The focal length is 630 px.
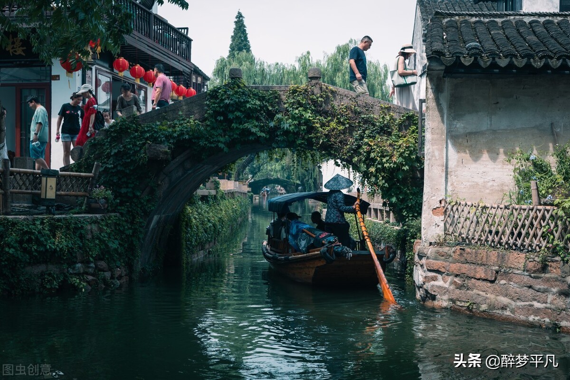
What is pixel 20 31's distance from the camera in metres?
10.6

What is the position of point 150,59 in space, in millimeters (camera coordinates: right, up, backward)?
(-4217, 4083, -19766)

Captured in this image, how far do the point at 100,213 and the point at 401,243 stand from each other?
7.27 metres

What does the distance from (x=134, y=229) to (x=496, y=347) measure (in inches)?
323

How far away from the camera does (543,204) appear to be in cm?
931

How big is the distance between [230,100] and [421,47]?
39.9 feet

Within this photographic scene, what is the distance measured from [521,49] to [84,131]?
938 centimetres

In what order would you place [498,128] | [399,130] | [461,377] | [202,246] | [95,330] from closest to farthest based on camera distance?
[461,377] → [95,330] → [498,128] → [399,130] → [202,246]

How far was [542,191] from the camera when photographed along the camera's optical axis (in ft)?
30.9

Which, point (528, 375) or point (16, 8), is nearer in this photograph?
point (528, 375)

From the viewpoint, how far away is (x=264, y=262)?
18609mm

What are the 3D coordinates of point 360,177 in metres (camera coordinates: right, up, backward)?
(1.66, 0.27, -13.91)

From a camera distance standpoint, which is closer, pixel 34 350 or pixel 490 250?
pixel 34 350

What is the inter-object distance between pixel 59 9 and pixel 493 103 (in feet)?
22.4

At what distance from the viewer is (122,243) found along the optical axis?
13109 mm

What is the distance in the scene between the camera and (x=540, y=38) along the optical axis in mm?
10219

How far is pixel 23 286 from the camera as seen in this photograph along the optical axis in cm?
1071

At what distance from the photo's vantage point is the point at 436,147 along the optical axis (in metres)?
10.5

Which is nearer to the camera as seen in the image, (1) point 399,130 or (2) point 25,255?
(2) point 25,255

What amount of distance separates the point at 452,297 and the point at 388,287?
1736 mm

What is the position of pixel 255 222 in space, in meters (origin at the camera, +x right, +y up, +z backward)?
(-1.82, -1.99, -38.66)

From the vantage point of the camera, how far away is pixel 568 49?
31.4 feet

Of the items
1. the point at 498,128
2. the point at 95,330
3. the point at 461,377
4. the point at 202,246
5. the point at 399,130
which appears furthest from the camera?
the point at 202,246
